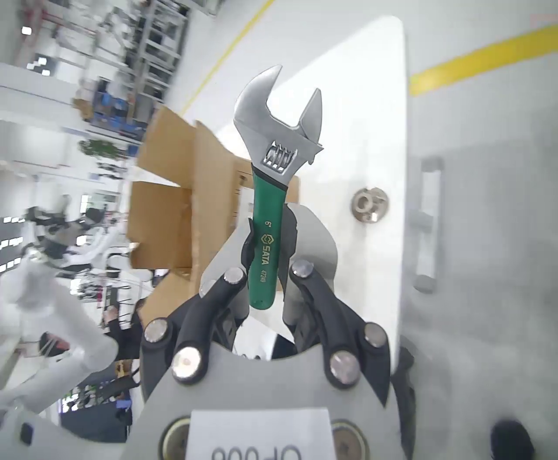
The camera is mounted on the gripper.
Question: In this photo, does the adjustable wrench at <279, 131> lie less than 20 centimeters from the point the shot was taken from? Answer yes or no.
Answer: yes

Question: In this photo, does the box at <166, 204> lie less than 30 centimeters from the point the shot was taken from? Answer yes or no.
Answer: no

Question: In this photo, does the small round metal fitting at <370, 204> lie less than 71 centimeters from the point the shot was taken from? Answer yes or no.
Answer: yes

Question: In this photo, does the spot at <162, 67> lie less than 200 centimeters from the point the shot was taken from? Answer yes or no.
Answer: no

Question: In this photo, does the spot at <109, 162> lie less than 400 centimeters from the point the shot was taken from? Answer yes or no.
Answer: no

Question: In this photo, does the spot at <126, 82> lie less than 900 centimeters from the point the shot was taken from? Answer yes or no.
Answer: yes

